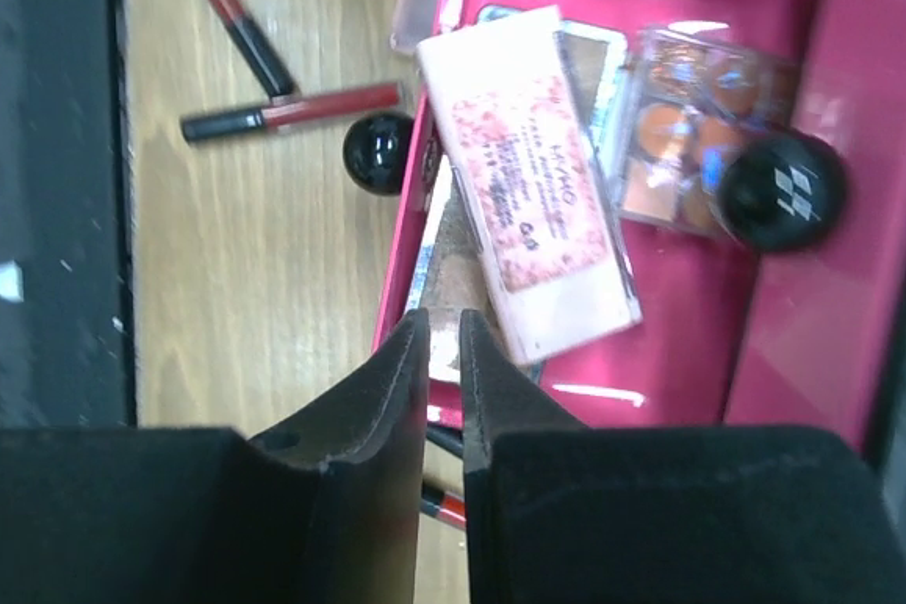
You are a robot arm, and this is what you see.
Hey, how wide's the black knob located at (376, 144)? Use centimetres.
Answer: 2.3
